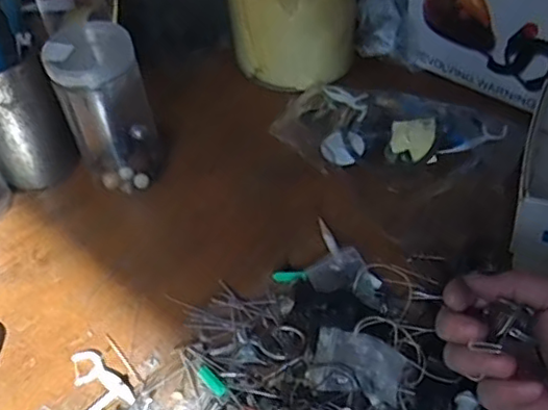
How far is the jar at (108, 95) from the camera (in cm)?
50.2
